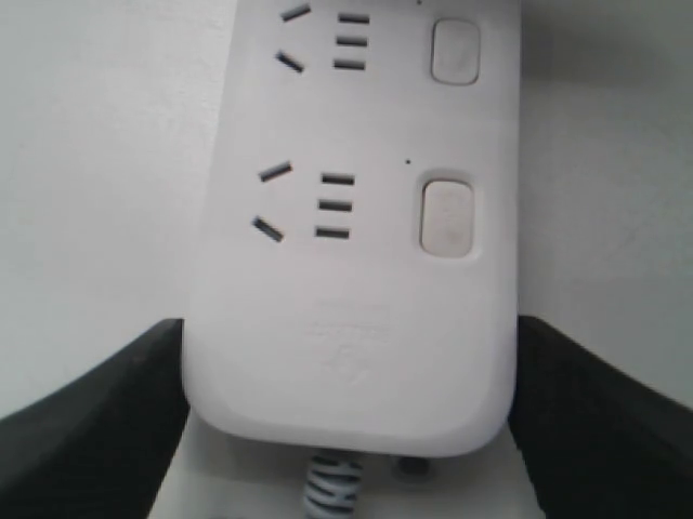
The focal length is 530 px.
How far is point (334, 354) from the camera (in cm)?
10.8
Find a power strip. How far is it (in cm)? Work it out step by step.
Pixel: (352, 318)
Edges: (203, 224), (516, 228)
Apparent span = √((516 − 203)² + (228 − 224)²) = 313 px
Real span ≈ 6.9 cm
Distance = focal length × real span ÷ apparent span = 530 × 6.9 ÷ 313 = 11.7 cm
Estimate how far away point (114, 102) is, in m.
0.156
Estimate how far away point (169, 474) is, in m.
0.094
